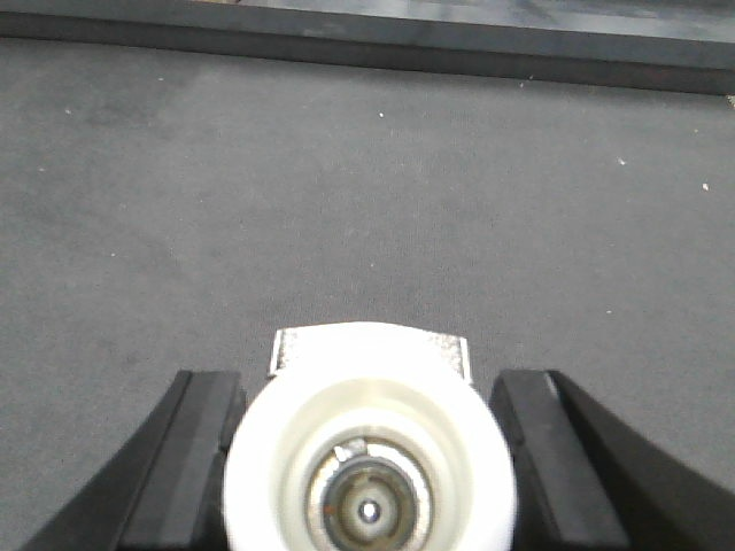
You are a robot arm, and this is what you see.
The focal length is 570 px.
- farther of the surface at 62,334 and the surface at 260,212: surface at 260,212
- the surface at 709,40 behind the surface at 16,214 (depth) (centimeters): 17.1
- nearest to cam (the surface at 720,160|the surface at 604,395): surface at 604,395
- the surface at 49,93 depth (from camera) (centimeters): 77.2
